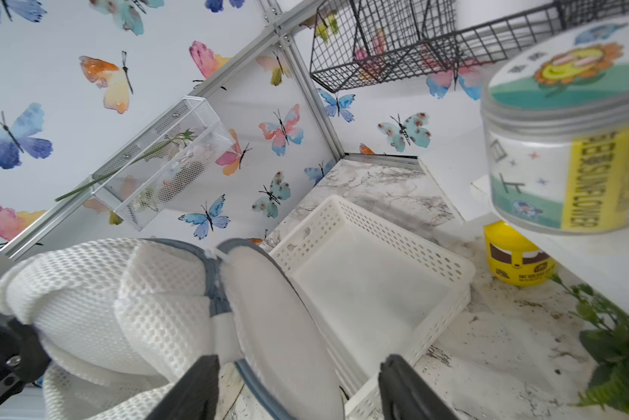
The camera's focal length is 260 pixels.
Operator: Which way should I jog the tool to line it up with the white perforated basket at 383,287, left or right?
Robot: Right.
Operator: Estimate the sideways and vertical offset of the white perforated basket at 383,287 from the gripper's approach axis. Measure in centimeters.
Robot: Right: 16.1 centimeters, then down: 21.2 centimeters.
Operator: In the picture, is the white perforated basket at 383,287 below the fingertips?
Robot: No.
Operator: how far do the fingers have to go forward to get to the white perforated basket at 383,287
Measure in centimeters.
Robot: 30.8 centimeters.
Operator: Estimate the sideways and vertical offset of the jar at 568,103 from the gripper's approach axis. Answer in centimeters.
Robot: Right: 13.4 centimeters, then up: 8.2 centimeters.
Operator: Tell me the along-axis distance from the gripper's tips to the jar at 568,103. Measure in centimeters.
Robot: 7.5 centimeters.
